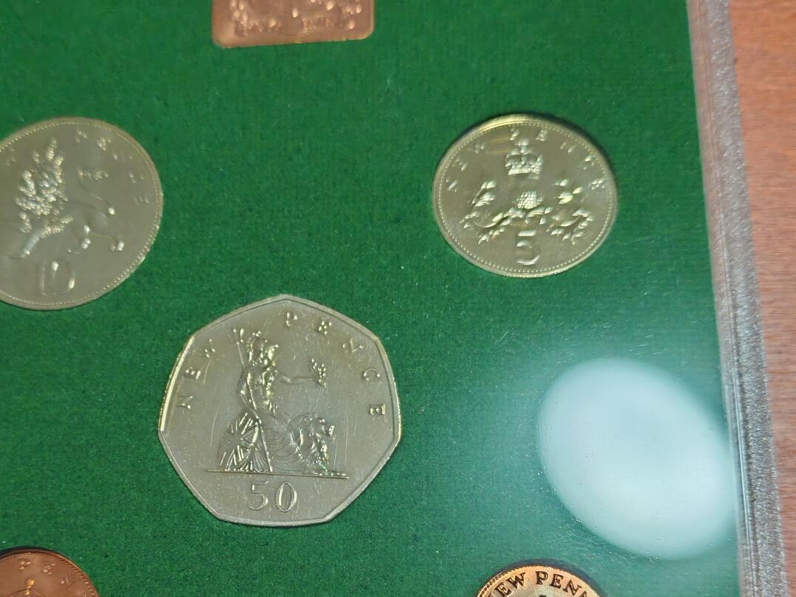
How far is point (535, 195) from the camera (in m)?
0.14
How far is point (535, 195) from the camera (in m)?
0.14
